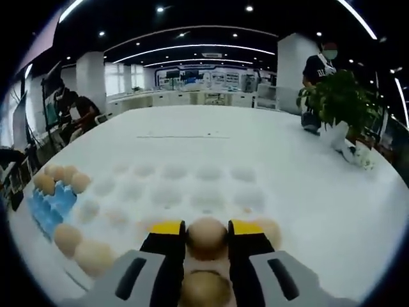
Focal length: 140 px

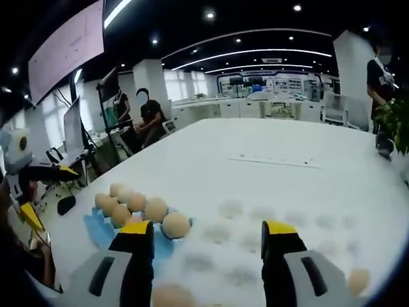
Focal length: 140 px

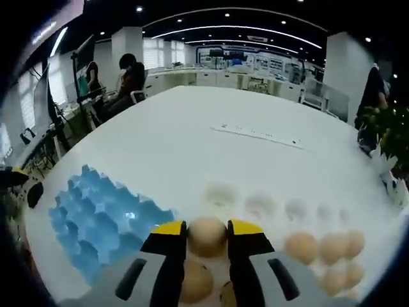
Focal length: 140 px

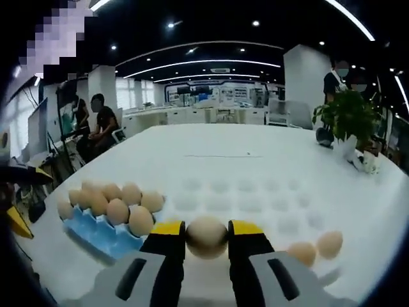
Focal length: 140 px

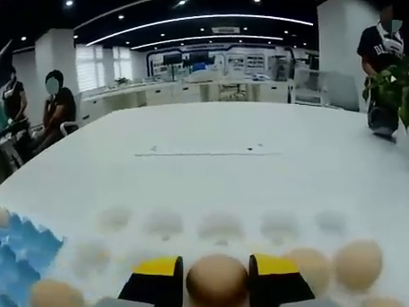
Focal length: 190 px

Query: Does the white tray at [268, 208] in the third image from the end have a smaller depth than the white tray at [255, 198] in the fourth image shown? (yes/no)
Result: yes
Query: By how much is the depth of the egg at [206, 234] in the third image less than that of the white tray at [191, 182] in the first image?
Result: 8.3 centimetres
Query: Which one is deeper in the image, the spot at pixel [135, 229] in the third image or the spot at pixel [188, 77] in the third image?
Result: the spot at pixel [188, 77] in the third image
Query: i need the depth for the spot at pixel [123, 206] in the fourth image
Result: 17.6 centimetres
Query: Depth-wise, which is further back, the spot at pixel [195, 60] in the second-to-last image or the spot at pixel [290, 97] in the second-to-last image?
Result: the spot at pixel [195, 60] in the second-to-last image
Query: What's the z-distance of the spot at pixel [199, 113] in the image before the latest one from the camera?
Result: 256.2 centimetres
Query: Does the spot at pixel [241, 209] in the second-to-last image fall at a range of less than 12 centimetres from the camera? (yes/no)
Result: no
